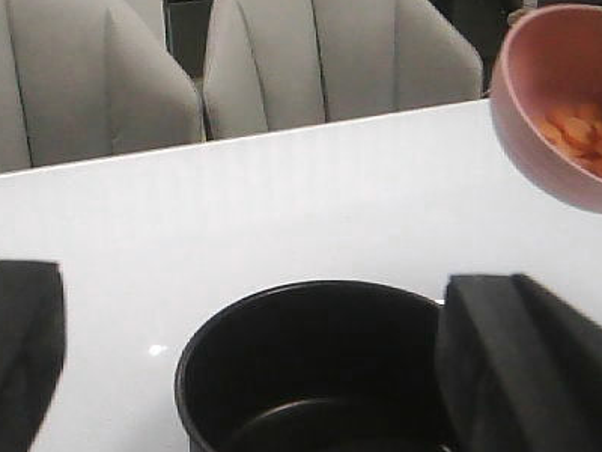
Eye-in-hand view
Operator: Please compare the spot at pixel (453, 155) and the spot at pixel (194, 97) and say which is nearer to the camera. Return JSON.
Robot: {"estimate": "spot at pixel (453, 155)"}
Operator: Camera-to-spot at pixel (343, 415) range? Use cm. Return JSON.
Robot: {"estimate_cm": 47.7}
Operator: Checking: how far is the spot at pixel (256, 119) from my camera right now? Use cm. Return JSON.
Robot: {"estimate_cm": 111.1}
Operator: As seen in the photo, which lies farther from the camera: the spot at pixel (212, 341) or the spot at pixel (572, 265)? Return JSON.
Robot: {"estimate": "spot at pixel (572, 265)"}
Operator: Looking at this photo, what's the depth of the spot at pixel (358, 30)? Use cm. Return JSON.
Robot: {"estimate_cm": 117.0}
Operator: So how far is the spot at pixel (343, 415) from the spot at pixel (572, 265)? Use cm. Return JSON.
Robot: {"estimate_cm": 27.5}
